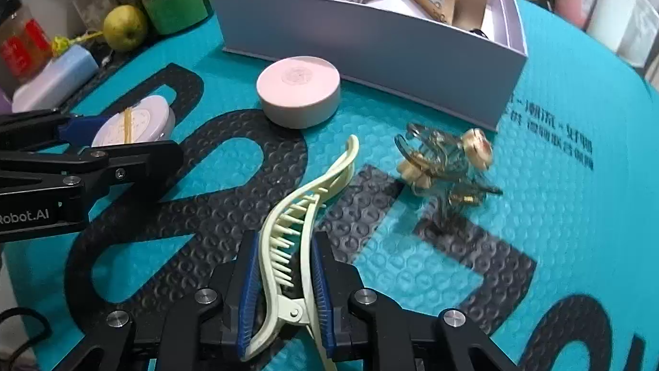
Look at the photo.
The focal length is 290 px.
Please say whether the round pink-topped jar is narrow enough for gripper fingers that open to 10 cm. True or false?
True
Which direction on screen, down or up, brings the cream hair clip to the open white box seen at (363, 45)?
Up
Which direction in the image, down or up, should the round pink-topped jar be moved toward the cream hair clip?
Down
